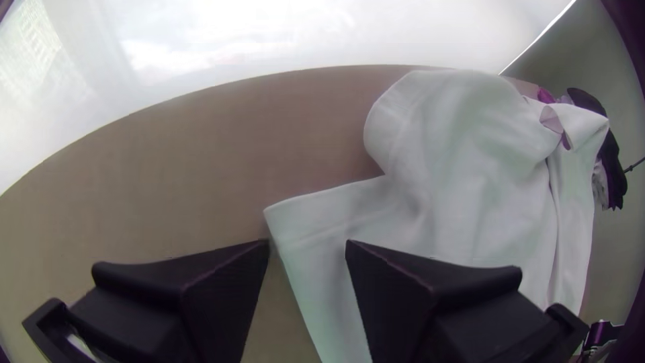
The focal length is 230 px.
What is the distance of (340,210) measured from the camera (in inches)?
4.99

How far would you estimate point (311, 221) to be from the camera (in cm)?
12.1

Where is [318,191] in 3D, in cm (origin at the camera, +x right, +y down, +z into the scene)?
(0.7, 0.3, 13.2)

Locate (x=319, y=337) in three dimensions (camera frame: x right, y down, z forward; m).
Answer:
(0.007, 0.085, 0.110)

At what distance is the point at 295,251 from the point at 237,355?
6.1 centimetres

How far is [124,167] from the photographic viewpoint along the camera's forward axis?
11.2 cm

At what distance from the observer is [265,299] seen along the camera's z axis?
0.110 metres

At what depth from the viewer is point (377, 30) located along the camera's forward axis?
20.3 cm

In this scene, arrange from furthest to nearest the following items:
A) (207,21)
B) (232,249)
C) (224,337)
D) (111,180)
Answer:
(207,21)
(111,180)
(232,249)
(224,337)

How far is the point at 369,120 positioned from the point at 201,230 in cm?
12.9

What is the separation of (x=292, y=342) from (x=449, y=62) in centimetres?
32.9

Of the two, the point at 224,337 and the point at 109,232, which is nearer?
the point at 224,337

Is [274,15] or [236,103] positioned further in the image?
[274,15]

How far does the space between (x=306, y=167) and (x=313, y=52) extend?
0.107m

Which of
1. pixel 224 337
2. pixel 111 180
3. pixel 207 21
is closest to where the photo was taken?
pixel 224 337

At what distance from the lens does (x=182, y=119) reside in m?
0.129

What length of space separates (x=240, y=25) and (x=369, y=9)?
16.8 centimetres

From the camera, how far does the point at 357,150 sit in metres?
0.146

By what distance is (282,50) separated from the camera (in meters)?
0.167

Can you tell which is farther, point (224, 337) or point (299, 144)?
point (299, 144)

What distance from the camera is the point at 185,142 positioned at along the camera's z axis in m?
0.125

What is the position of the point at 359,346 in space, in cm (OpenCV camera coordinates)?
(3.0, 9.2, 10.7)

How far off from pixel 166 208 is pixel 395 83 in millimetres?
179
